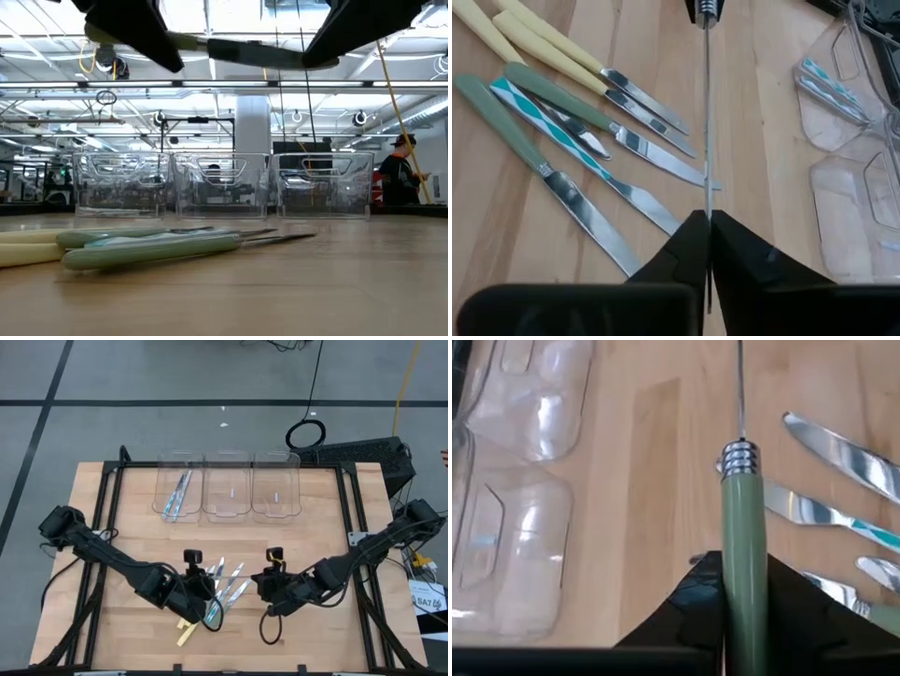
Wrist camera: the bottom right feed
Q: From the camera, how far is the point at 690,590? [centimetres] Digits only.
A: 8.0
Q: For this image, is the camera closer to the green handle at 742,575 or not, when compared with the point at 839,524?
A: Yes
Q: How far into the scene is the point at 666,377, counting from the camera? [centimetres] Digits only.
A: 34.3
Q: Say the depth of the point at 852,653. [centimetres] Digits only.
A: 5.2
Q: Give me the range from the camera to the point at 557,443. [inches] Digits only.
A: 15.3
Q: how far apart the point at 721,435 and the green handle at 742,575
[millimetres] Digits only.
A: 223
